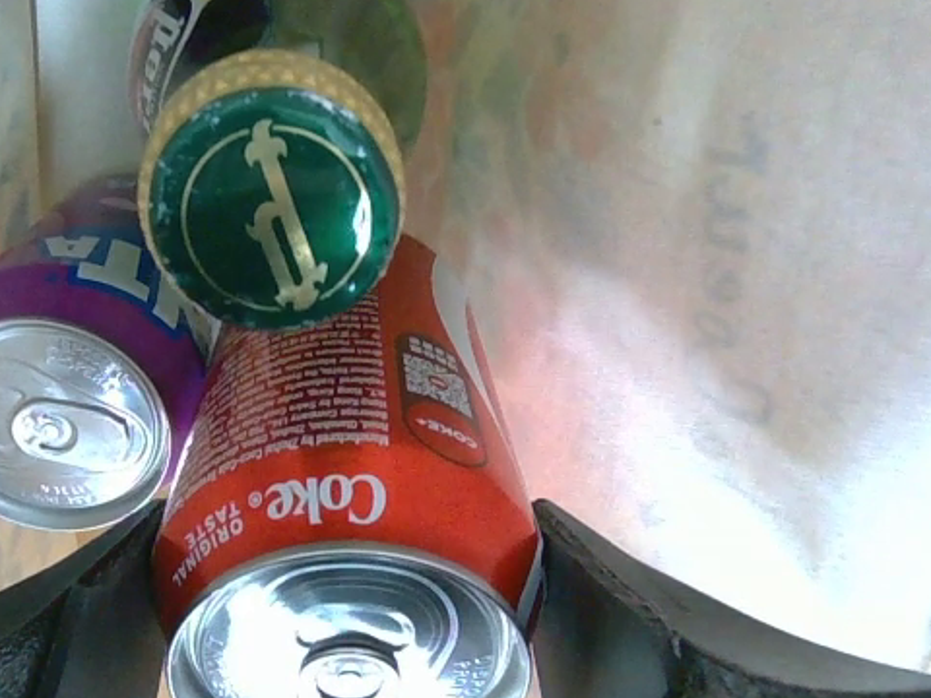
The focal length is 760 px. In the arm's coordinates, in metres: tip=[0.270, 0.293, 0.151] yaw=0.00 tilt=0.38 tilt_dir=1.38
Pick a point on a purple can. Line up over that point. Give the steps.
Purple can: at (64, 365)
Where the gripper would land: (350, 508)
Gap right in the picture ≈ -0.058 m
Gap up in the picture ≈ 0.021 m
Picture right, in the arm's axes = (cos(yaw), sin(yaw)) = (cos(0.00), sin(0.00)) = (1.000, 0.000)
Picture up, in the arm's axes = (-sin(yaw), cos(yaw)) = (0.000, 1.000)
Move = gap right × picture right + gap up × picture up = -0.058 × (1.000, 0.000) + 0.021 × (0.000, 1.000) = (-0.058, 0.021) m
Goal = tip + move = (0.270, 0.293) + (-0.058, 0.021) = (0.212, 0.314) m
Length of the move = √((-0.058)² + 0.021²) = 0.062 m
Already lined up (within 0.02 m)? 0.062 ≥ 0.02, so no
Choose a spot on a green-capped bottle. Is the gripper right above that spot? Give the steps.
Green-capped bottle: at (276, 123)
Where the gripper would land: (350, 508)
Gap right in the picture ≈ -0.009 m
Gap up in the picture ≈ 0.078 m
Picture right, in the arm's axes = (cos(yaw), sin(yaw)) = (cos(0.00), sin(0.00)) = (1.000, 0.000)
Picture up, in the arm's axes = (-sin(yaw), cos(yaw)) = (0.000, 1.000)
Move = gap right × picture right + gap up × picture up = -0.009 × (1.000, 0.000) + 0.078 × (0.000, 1.000) = (-0.009, 0.078) m
Goal = tip + move = (0.270, 0.293) + (-0.009, 0.078) = (0.261, 0.371) m
Length of the move = √((-0.009)² + 0.078²) = 0.079 m
Lined up (within 0.02 m)? 0.079 ≥ 0.02, so no
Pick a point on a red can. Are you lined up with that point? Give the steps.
Red can: at (350, 551)
Where the gripper would land: (350, 508)
Gap right in the picture ≈ -0.002 m
Gap up in the picture ≈ 0.022 m, after correcting for the viewing angle (in raw pixels, the point is below the landing spot)
Picture right, in the arm's axes = (cos(yaw), sin(yaw)) = (cos(0.00), sin(0.00)) = (1.000, 0.000)
Picture up, in the arm's axes = (-sin(yaw), cos(yaw)) = (0.000, 1.000)
Move = gap right × picture right + gap up × picture up = -0.002 × (1.000, 0.000) + 0.022 × (0.000, 1.000) = (-0.002, 0.022) m
Goal = tip + move = (0.270, 0.293) + (-0.002, 0.022) = (0.268, 0.315) m
Length of the move = √((-0.002)² + 0.022²) = 0.022 m
Lined up (within 0.02 m)? 0.022 ≥ 0.02, so no
